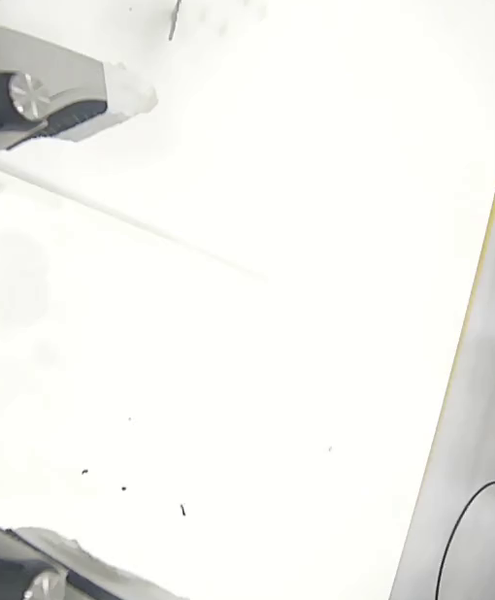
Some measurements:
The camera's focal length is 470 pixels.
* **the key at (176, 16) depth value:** 9.3 inches.
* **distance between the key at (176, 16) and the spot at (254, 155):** 3.4 inches.
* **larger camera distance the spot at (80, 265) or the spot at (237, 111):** The spot at (237, 111).
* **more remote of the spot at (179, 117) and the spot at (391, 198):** The spot at (391, 198).
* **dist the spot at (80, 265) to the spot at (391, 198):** 10.2 inches.
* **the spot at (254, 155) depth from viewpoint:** 11.0 inches.
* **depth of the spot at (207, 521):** 10.9 inches.
